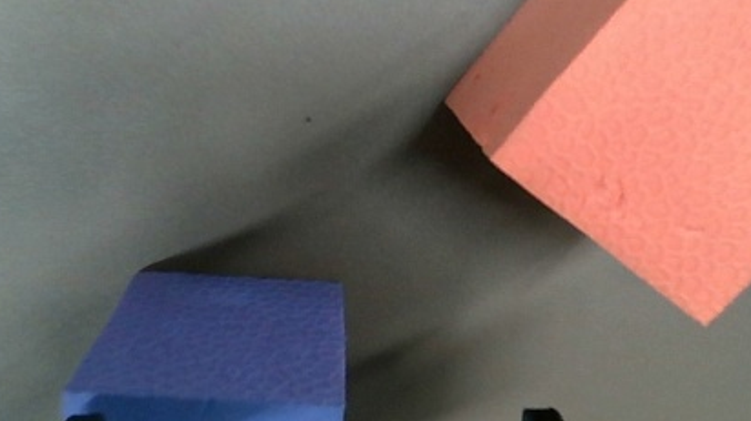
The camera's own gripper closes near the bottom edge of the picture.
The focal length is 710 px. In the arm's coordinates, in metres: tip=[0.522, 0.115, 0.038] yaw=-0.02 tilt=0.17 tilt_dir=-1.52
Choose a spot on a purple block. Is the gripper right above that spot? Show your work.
Purple block: pixel (210, 374)
Going straight down, the gripper lands at: (316, 420)
Offset right in the image ≈ -0.023 m
Offset up in the image ≈ 0.016 m
Image right, in the arm's axes = (cos(yaw), sin(yaw)) = (cos(-0.02), sin(-0.02)) = (1.000, -0.020)
Image up, in the arm's axes = (-sin(yaw), cos(yaw)) = (0.020, 1.000)
Move = offset right × image right + offset up × image up = -0.023 × (1.000, -0.020) + 0.016 × (0.020, 1.000) = (-0.023, 0.016) m
Goal = tip + move = (0.522, 0.115) + (-0.023, 0.016) = (0.499, 0.131) m
Length of the move = √((-0.023)² + 0.016²) = 0.028 m
Lined up (within 0.02 m)? 0.028 ≥ 0.02, so no
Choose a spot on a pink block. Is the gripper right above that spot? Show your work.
Pink block: pixel (669, 95)
Going straight down, the gripper lands at: (316, 420)
Offset right in the image ≈ 0.066 m
Offset up in the image ≈ 0.079 m
Image right, in the arm's axes = (cos(yaw), sin(yaw)) = (cos(-0.02), sin(-0.02)) = (1.000, -0.020)
Image up, in the arm's axes = (-sin(yaw), cos(yaw)) = (0.020, 1.000)
Move = offset right × image right + offset up × image up = 0.066 × (1.000, -0.020) + 0.079 × (0.020, 1.000) = (0.068, 0.078) m
Goal = tip + move = (0.522, 0.115) + (0.068, 0.078) = (0.590, 0.193) m
Length of the move = √(0.068² + 0.078²) = 0.103 m
Lined up (within 0.02 m)? 0.103 ≥ 0.02, so no
